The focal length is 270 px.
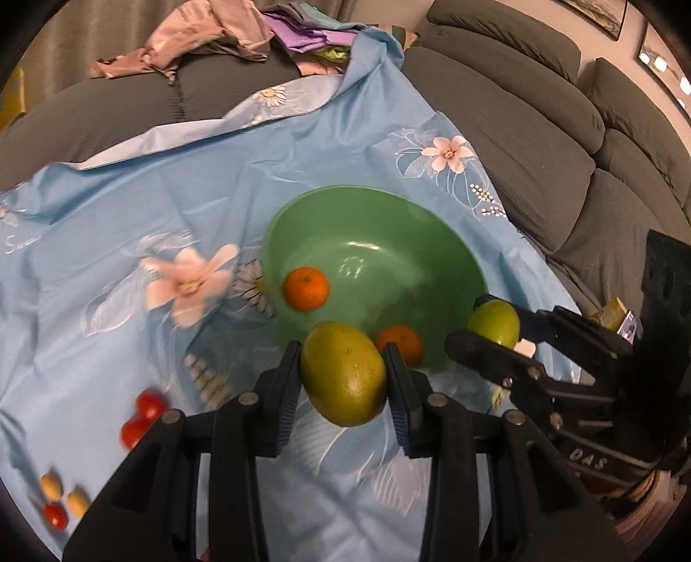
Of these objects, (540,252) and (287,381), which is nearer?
(287,381)

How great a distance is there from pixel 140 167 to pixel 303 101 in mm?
330

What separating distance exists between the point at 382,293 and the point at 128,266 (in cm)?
29.3

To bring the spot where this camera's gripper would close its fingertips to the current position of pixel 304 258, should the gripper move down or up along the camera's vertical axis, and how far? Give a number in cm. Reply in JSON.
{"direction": "up", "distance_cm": 5.9}

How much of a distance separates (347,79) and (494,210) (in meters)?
0.396

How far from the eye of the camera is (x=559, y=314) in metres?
0.138

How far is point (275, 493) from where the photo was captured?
145 millimetres

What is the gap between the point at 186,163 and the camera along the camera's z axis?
35.0cm

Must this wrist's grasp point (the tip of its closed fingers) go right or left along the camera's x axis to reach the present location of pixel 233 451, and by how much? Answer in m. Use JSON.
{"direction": "left", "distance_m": 0.028}

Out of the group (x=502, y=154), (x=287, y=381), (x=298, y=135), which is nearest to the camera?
(x=287, y=381)

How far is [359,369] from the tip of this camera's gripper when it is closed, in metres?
0.039

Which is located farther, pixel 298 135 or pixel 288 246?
pixel 298 135

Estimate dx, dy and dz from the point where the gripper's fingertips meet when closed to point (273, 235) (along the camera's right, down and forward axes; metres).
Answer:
(-0.058, -0.072, 0.073)

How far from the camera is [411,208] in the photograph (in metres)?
0.283

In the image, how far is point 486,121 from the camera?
50.9 cm

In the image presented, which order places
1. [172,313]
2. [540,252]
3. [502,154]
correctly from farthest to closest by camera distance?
[540,252] → [502,154] → [172,313]

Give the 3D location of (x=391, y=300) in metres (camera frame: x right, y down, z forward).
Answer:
(0.049, 0.019, 0.283)

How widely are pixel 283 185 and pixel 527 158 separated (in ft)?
1.915

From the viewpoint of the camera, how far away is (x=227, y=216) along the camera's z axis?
286 millimetres

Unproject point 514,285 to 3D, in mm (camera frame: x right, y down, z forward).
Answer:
(257, 4, 347)

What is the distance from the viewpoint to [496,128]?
0.505 meters

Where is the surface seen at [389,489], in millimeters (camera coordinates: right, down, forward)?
(35, 166, 163)

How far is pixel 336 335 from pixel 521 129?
29.20 inches

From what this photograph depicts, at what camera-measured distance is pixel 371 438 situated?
19.0cm

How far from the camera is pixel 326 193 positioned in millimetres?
254

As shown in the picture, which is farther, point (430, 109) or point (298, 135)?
point (430, 109)

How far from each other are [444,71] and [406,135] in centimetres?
29.0
